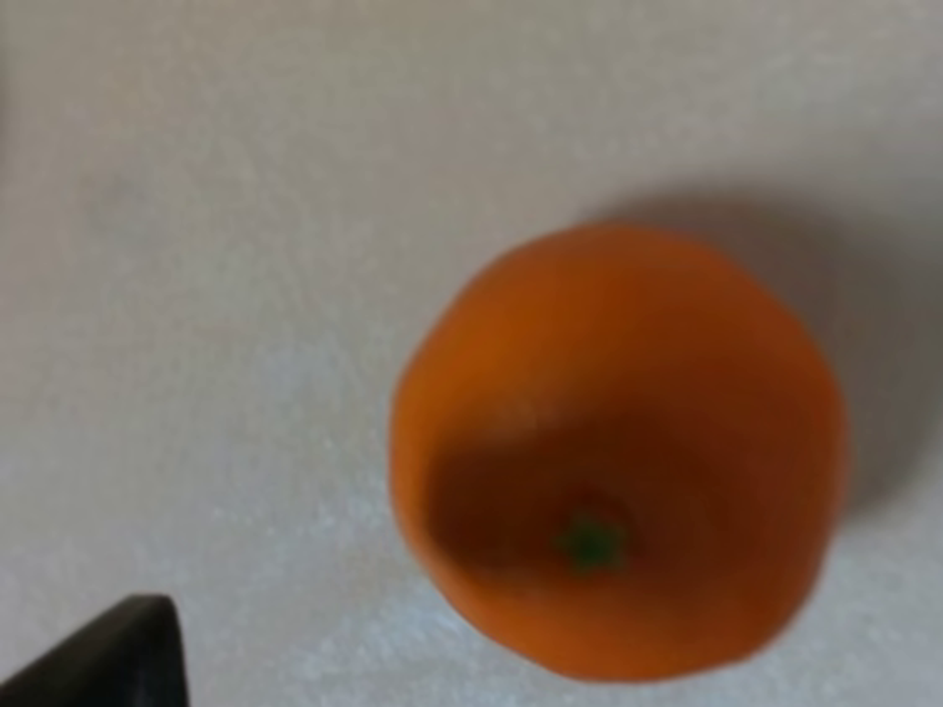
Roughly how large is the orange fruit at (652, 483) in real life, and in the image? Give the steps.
True size ≈ 6.8 cm
Opposite edges: (442, 315), (801, 602)
Size in pixels = √((801 − 442)² + (602 − 315)²) = 460 px
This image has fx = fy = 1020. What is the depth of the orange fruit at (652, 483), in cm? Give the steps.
Distance = focal length × true size ÷ size in pixels = 1020 × 6.8 ÷ 460 = 15.1 cm
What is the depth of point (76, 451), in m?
0.221
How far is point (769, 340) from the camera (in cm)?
14.6
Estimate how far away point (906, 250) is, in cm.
18.1
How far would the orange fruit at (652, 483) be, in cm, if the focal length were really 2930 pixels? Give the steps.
Distance = focal length × true size ÷ size in pixels = 2930 × 6.8 ÷ 460 = 43.3 cm
